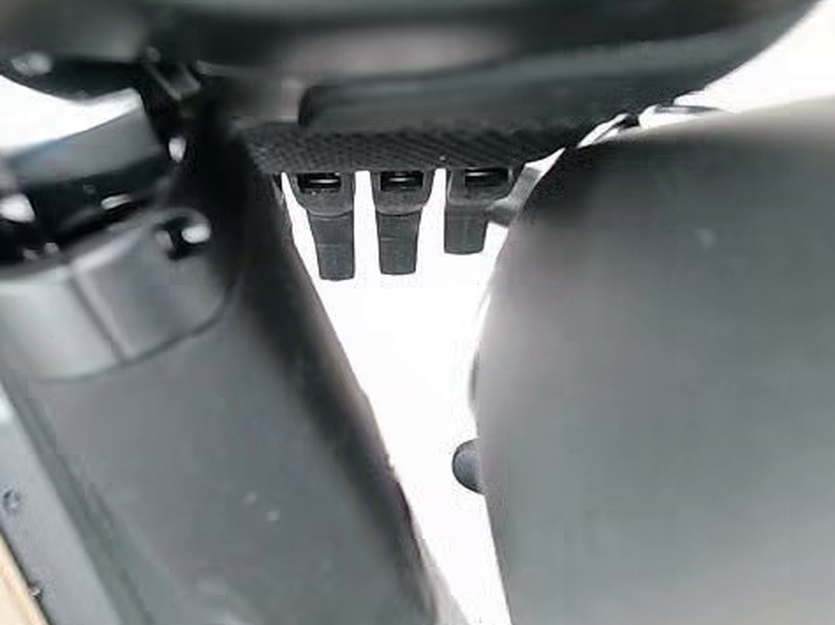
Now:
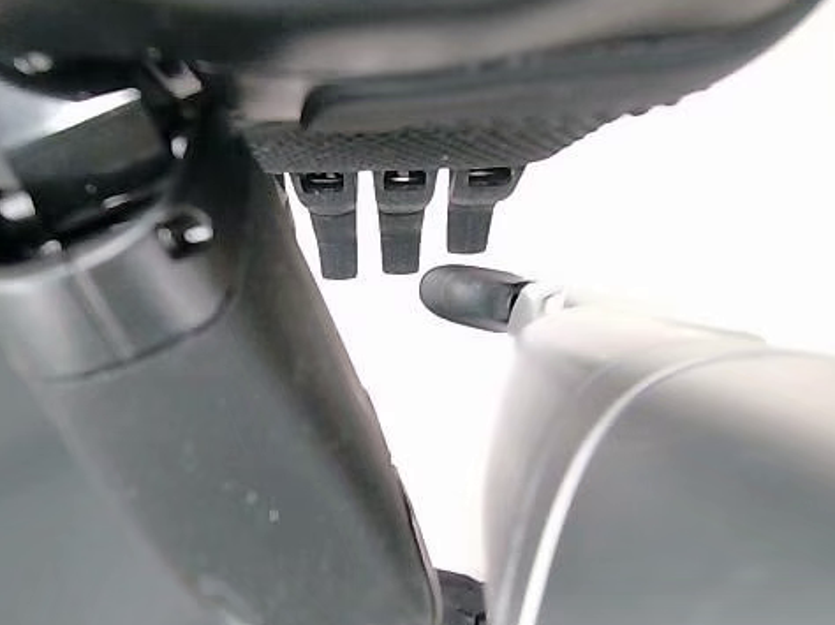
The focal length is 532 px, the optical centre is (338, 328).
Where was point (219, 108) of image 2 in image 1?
on the gripper
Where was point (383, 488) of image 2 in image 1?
on the gripper
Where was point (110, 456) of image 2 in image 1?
on the gripper
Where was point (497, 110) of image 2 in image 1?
on the gripper
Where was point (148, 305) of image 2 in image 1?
on the gripper
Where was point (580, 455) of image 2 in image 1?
hidden
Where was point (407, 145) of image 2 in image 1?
on the gripper
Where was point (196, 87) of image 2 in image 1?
on the gripper
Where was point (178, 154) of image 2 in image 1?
on the gripper
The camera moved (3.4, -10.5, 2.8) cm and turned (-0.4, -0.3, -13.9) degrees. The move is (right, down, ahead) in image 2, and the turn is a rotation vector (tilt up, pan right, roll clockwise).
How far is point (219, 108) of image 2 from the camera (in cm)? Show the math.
In image 1: it moves with the camera, so can't triangulate
Estimated depth: about 6.2 cm
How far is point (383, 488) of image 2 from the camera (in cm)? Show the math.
In image 1: it moves with the camera, so can't triangulate
Estimated depth: about 9.2 cm
